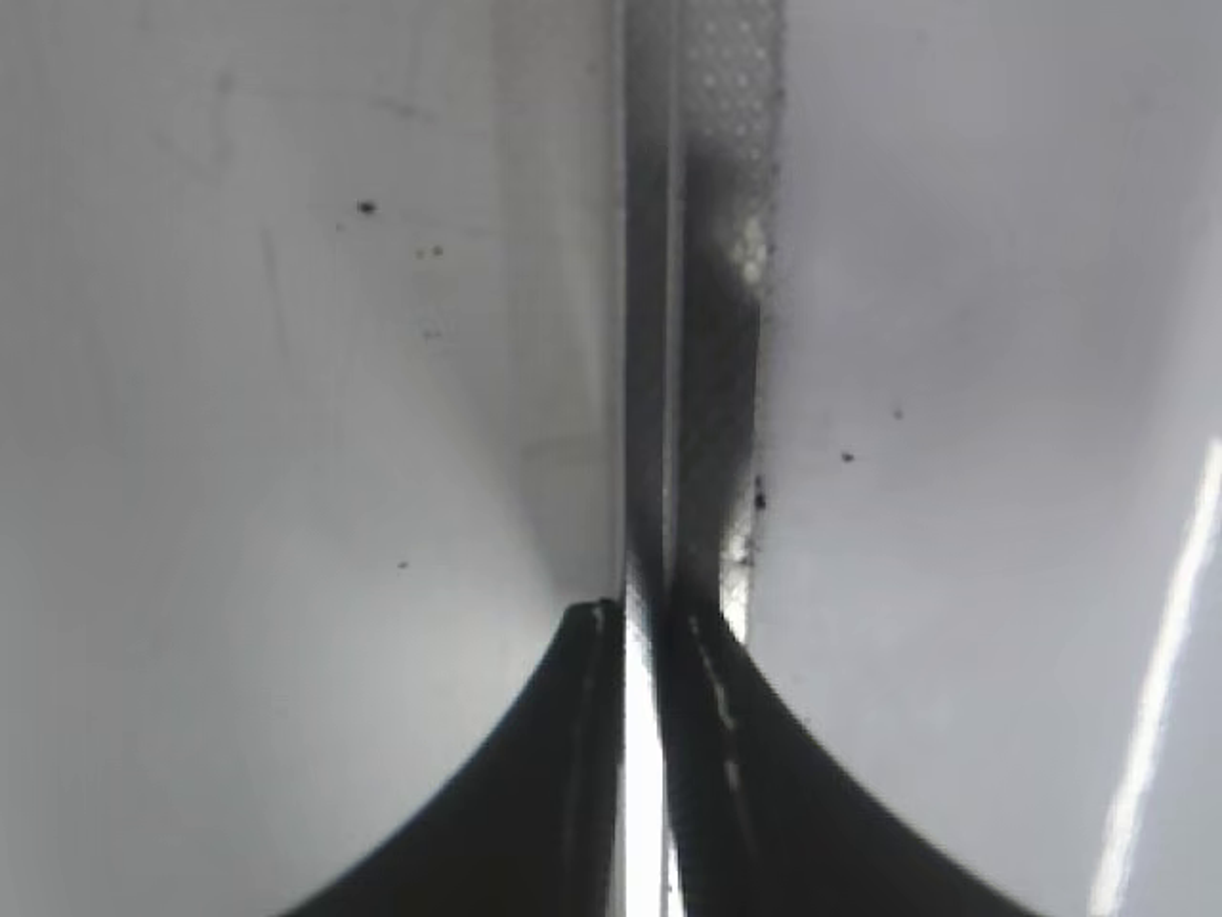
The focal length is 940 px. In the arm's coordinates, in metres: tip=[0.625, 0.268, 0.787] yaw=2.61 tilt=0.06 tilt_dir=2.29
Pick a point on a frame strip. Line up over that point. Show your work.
Frame strip: at (707, 287)
Where the gripper would land: (630, 685)
Offset right in the picture ≈ 0.008 m
Offset up in the picture ≈ 0.053 m
Picture right, in the arm's axes = (cos(yaw), sin(yaw)) = (cos(2.61), sin(2.61)) = (-0.862, 0.507)
Picture up, in the arm's axes = (-sin(yaw), cos(yaw)) = (-0.507, -0.862)
Move = offset right * picture right + offset up * picture up = 0.008 * (-0.862, 0.507) + 0.053 * (-0.507, -0.862) = (-0.034, -0.042) m
New position = tip + move = (0.625, 0.268) + (-0.034, -0.042) = (0.591, 0.226) m
Length of the move = sqrt((-0.034)^2 + (-0.042)^2) = 0.054 m
Lined up before the move (within 0.02 m)? 0.054 >= 0.02, so no
